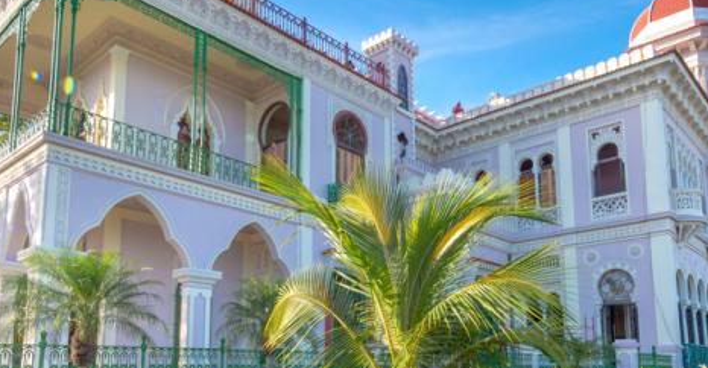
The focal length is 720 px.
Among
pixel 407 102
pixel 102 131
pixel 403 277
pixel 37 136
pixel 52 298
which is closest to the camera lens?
pixel 403 277

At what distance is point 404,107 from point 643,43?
29.7 ft

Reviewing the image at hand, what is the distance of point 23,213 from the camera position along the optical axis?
11723 millimetres

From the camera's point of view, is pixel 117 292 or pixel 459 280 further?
pixel 117 292

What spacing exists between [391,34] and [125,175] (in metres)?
12.0

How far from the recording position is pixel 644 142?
18.3m

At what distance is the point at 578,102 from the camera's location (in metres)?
19.6

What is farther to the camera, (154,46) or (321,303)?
(154,46)

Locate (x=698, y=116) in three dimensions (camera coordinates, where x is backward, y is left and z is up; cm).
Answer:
(-2122, -971, 190)

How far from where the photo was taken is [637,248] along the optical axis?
59.7 ft

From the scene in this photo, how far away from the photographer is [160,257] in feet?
49.4

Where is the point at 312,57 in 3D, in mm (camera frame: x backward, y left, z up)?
(-16011, 934, 2791)

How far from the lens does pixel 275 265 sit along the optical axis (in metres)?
15.5

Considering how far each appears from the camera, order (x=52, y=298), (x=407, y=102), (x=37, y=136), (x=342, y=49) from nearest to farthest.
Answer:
1. (x=52, y=298)
2. (x=37, y=136)
3. (x=342, y=49)
4. (x=407, y=102)

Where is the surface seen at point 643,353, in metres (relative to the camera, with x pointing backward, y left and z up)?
(-17.04, -6.64, -3.91)

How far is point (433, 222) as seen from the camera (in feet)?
19.0

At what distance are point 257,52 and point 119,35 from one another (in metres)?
2.78

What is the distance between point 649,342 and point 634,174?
413 cm

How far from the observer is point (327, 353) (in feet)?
20.6

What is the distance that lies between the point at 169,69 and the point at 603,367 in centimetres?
1103

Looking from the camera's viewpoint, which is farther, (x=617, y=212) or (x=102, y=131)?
(x=617, y=212)

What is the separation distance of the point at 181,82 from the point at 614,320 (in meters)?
12.3

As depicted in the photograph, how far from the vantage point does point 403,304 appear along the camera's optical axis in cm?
586
